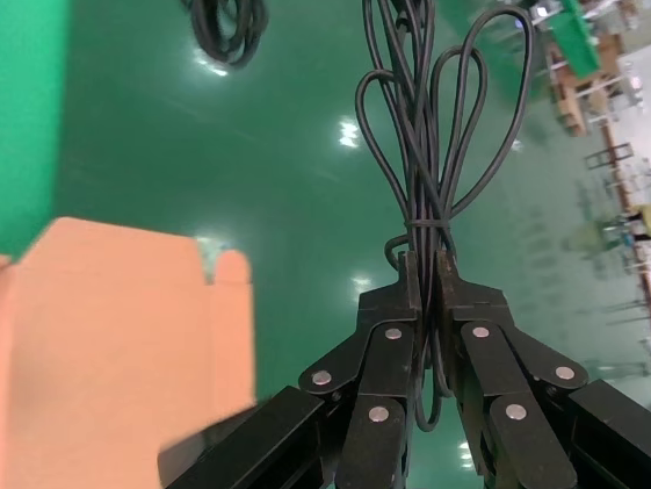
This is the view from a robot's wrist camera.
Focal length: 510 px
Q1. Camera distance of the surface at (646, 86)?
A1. The distance from the camera to the surface at (646, 86) is 4310 mm.

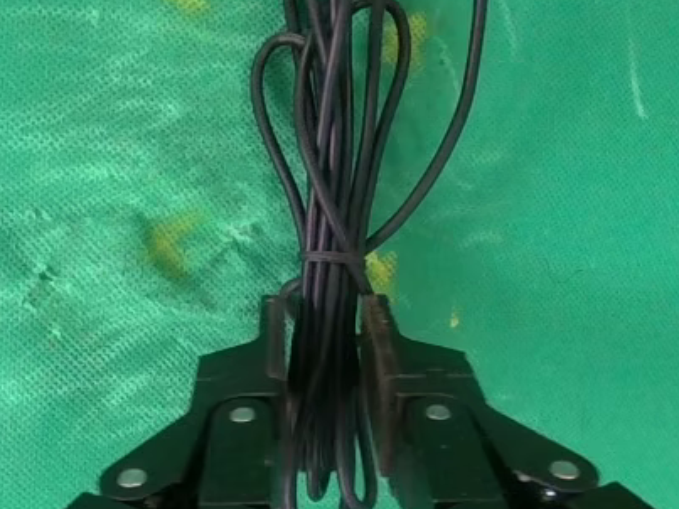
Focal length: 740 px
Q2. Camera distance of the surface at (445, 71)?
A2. The distance from the camera to the surface at (445, 71) is 203 mm.

